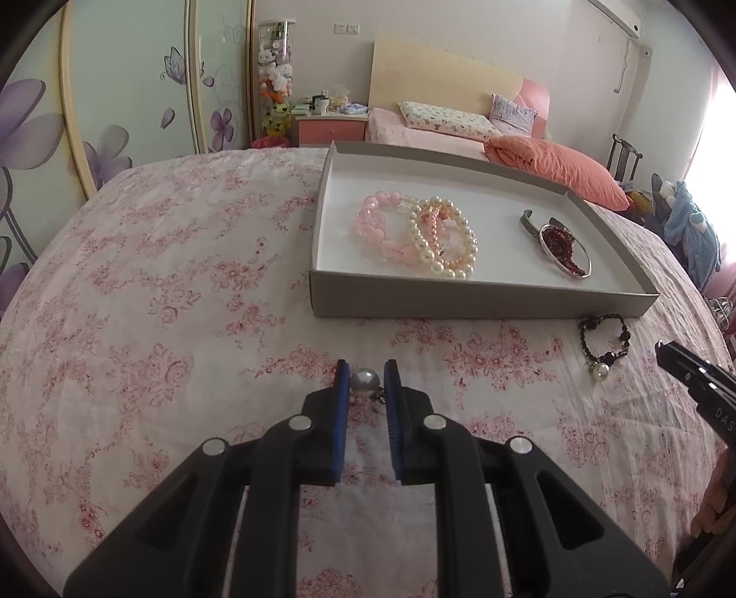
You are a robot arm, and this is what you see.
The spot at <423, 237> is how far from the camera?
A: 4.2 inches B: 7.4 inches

B

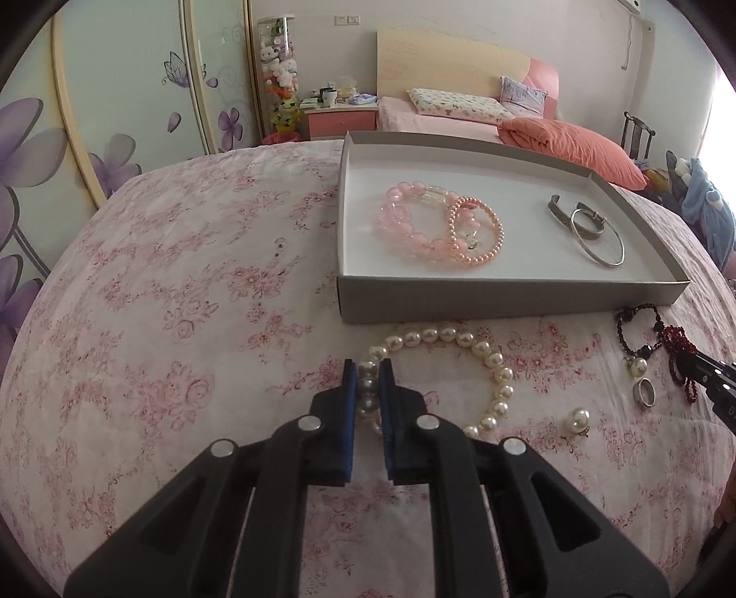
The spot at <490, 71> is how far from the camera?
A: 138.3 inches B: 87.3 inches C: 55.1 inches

C

